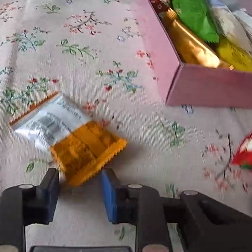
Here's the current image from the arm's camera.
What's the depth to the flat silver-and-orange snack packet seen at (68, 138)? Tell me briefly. Roughly 169 millimeters from the viewpoint.
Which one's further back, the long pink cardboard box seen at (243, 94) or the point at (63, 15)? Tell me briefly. That would be the point at (63, 15).
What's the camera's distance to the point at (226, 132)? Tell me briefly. Around 212 millimeters.
